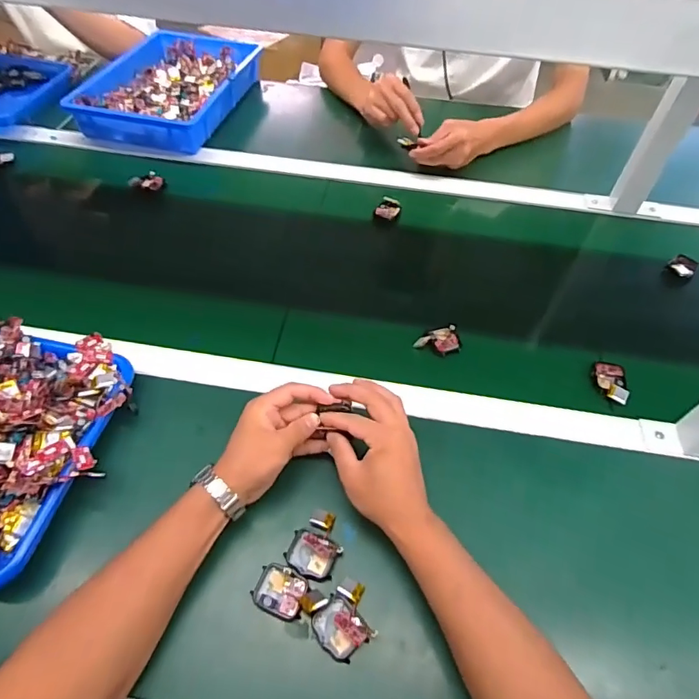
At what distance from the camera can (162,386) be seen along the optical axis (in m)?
0.551

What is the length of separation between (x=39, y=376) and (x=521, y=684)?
1.709ft

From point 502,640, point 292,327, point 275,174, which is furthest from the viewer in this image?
point 275,174

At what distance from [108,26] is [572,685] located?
46.95 inches

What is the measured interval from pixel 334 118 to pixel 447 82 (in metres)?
0.241

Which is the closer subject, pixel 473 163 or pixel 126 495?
pixel 126 495

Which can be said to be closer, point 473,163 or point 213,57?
point 473,163

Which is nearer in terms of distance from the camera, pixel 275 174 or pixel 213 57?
pixel 275 174

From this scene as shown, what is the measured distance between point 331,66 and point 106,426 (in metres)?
0.824

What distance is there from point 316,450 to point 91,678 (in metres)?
0.250

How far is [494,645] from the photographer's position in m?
0.360

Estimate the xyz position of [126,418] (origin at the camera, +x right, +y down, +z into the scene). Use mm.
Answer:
(-243, 75, 523)

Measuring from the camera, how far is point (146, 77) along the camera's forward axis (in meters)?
0.889

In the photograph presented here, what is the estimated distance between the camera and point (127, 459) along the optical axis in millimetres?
516

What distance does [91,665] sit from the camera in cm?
35.3

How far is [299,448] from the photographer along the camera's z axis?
1.622 feet

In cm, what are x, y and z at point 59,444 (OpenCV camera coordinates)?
(-28.2, 9.2, 46.5)

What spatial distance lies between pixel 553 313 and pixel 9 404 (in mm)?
930

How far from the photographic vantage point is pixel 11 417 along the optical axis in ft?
1.509

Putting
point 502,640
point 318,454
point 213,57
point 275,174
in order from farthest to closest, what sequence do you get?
point 213,57, point 275,174, point 318,454, point 502,640

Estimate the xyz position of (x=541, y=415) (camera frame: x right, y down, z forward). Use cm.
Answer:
(23.8, 8.2, 59.1)

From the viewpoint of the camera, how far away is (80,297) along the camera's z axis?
96.0cm

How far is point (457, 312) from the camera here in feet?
4.313
